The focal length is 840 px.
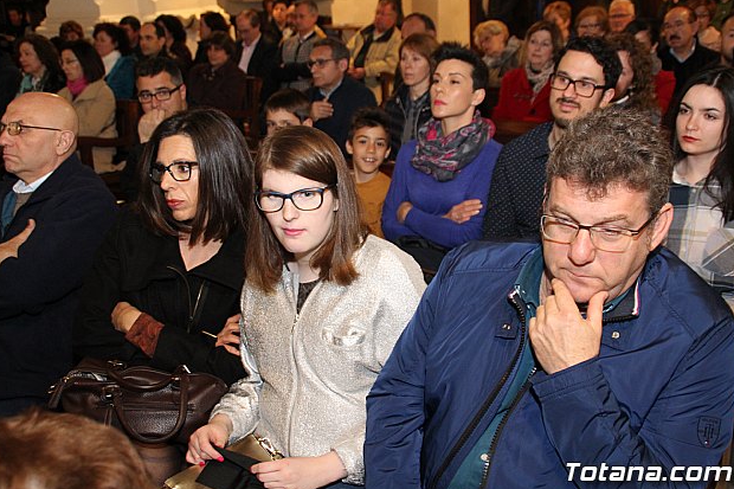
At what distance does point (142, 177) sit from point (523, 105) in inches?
157

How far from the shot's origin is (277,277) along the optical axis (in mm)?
2244

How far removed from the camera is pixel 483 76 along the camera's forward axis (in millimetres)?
3941

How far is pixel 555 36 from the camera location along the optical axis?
622 cm

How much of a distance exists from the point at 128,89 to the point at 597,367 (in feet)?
24.5

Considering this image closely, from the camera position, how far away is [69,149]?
3.27 m

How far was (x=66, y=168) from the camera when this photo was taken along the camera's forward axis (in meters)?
3.21

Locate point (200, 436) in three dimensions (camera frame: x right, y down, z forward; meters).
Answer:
(-0.42, 0.48, 2.12)

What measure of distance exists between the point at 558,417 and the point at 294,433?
0.81 m

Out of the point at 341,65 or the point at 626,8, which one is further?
the point at 626,8

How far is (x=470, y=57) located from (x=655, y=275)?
241 cm

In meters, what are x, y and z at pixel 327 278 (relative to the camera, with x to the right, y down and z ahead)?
(-0.10, 0.09, 2.15)

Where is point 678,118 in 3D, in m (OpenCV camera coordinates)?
(1.12, -0.45, 3.04)

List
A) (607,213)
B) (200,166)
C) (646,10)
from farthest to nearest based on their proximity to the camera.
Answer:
(646,10) > (200,166) > (607,213)

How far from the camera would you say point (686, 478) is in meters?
1.60

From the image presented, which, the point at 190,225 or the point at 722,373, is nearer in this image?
the point at 722,373

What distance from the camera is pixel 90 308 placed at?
2.65m

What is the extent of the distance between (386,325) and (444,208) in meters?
1.64

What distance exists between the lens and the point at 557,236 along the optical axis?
168 centimetres

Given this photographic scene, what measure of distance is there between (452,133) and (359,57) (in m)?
4.37

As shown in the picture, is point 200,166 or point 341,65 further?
point 341,65

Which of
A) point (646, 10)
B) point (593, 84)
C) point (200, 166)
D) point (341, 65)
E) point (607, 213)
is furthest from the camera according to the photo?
point (646, 10)

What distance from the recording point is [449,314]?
1.84 m
